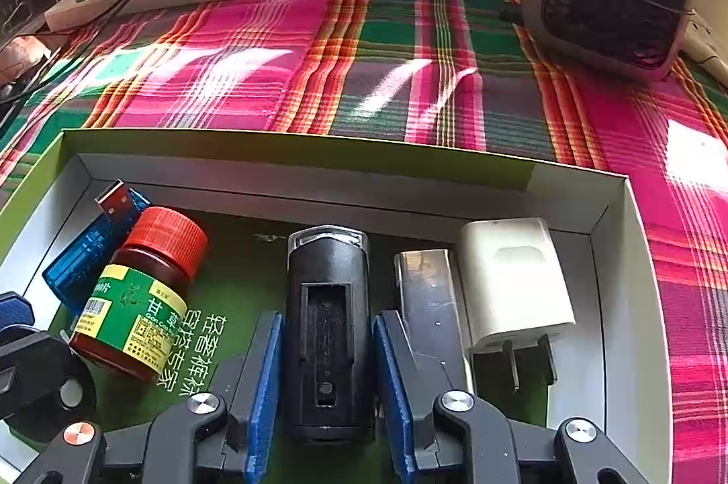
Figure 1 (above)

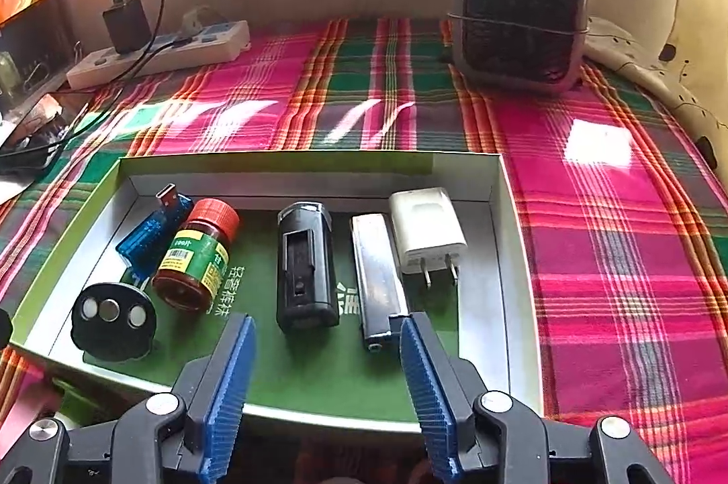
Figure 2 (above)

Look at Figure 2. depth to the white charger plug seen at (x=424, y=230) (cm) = 20
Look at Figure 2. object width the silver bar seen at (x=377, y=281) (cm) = 2
